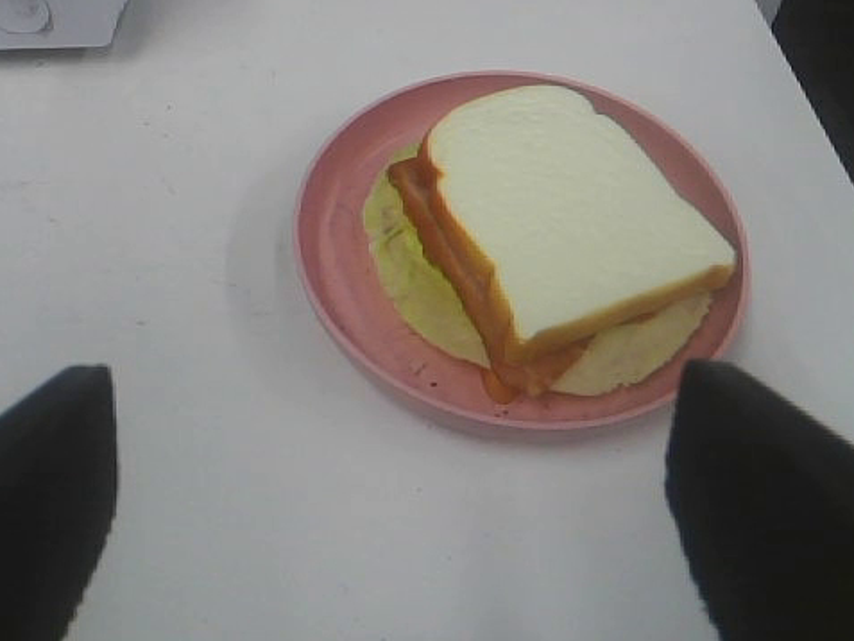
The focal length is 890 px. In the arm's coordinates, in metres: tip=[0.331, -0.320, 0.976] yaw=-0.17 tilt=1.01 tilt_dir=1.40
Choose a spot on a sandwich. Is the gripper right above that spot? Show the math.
Sandwich: pixel (563, 230)
Going straight down, the gripper lands: below the picture
Error right in the picture ≈ 0.079 m
Error up in the picture ≈ 0.174 m
Picture right, in the arm's axes = (cos(yaw), sin(yaw)) = (cos(-0.17), sin(-0.17)) = (0.986, -0.169)
Picture up, in the arm's axes = (-sin(yaw), cos(yaw)) = (0.169, 0.986)
Move = error right × picture right + error up × picture up = 0.079 × (0.986, -0.169) + 0.174 × (0.169, 0.986) = (0.107, 0.158) m
Goal = tip + move = (0.331, -0.320) + (0.107, 0.158) = (0.438, -0.162) m
Distance to move = √(0.107² + 0.158²) = 0.191 m
Lined up (within 0.02 m)? 0.191 ≥ 0.02, so no
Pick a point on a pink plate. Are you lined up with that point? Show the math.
Pink plate: pixel (335, 255)
Going straight down, the gripper lands: below the picture
Error right in the picture ≈ -0.021 m
Error up in the picture ≈ 0.186 m
Picture right, in the arm's axes = (cos(yaw), sin(yaw)) = (cos(-0.17), sin(-0.17)) = (0.986, -0.169)
Picture up, in the arm's axes = (-sin(yaw), cos(yaw)) = (0.169, 0.986)
Move = error right × picture right + error up × picture up = -0.021 × (0.986, -0.169) + 0.186 × (0.169, 0.986) = (0.011, 0.187) m
Goal = tip + move = (0.331, -0.320) + (0.011, 0.187) = (0.342, -0.133) m
Distance to move = √(0.011² + 0.187²) = 0.187 m
Lined up (within 0.02 m)? 0.187 ≥ 0.02, so no
